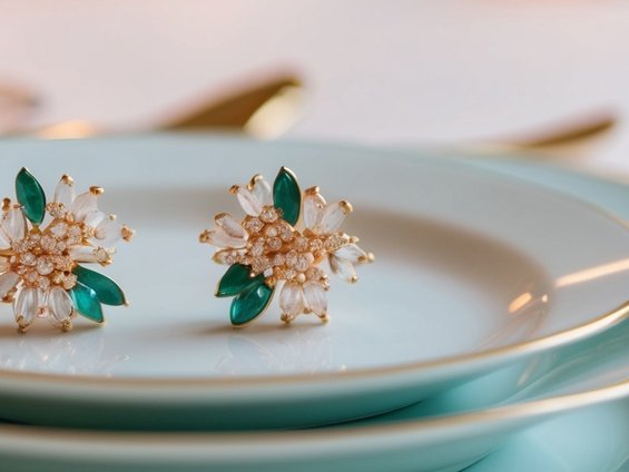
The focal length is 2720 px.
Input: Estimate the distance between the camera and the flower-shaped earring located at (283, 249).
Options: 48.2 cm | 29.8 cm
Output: 48.2 cm
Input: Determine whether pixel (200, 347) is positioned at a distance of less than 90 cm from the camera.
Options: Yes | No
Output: Yes
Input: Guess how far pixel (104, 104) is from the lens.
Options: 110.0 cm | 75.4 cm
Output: 75.4 cm
